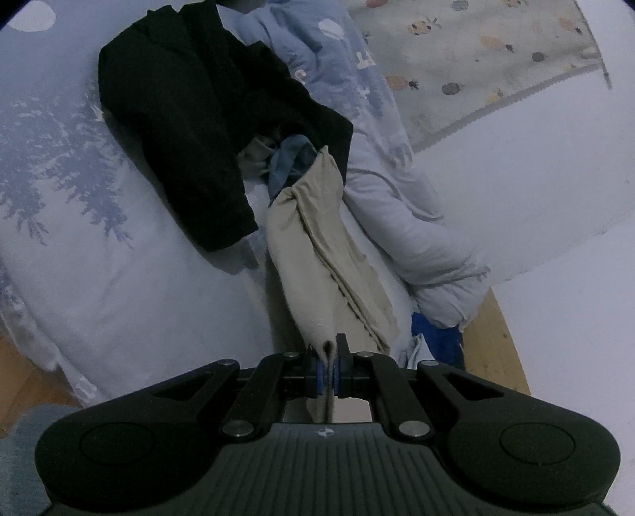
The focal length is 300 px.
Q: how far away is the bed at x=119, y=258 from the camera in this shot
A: About 19.3 centimeters.
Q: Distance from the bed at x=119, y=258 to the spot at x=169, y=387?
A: About 17.9 centimeters.
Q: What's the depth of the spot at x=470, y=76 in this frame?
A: About 104.7 centimeters.
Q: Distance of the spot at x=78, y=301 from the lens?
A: About 15.0 centimeters.
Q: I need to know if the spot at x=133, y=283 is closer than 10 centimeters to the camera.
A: No.
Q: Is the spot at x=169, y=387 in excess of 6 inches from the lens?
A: No.
